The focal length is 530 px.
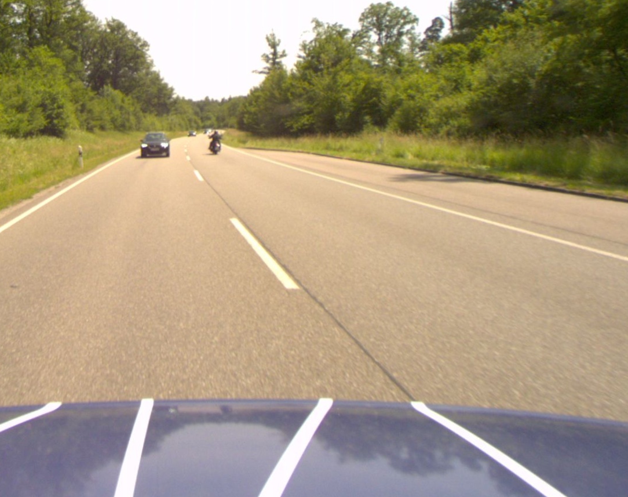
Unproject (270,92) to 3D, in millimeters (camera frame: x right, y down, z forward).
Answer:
(-4691, -16986, 58319)

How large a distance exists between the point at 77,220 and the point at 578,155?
14611 mm

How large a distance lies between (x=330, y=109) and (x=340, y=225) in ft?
122

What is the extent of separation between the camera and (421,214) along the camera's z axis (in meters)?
10.8

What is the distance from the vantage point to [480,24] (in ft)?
202

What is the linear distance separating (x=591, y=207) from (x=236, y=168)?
42.1ft

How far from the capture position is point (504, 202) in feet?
40.9

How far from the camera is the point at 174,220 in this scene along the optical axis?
380 inches

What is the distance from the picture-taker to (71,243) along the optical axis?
24.9 feet

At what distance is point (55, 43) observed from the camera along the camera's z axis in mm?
59605

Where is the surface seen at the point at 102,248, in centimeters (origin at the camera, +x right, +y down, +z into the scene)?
(-301, 9, 727)

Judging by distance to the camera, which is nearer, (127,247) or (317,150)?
(127,247)

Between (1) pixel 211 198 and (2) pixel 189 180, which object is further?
(2) pixel 189 180

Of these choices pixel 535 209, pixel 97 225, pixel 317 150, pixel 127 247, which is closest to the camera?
pixel 127 247

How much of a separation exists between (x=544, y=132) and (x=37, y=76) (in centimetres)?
3685

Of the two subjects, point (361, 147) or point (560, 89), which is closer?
point (560, 89)

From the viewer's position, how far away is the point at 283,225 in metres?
9.37

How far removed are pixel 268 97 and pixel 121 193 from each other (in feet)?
161

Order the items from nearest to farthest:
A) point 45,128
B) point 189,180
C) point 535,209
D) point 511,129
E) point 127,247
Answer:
1. point 127,247
2. point 535,209
3. point 189,180
4. point 511,129
5. point 45,128

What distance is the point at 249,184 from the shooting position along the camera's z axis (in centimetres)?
1574

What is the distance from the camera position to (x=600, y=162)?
56.1 ft

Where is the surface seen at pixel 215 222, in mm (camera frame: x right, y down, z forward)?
(-1764, -411, 9497)

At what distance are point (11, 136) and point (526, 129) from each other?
28856 millimetres
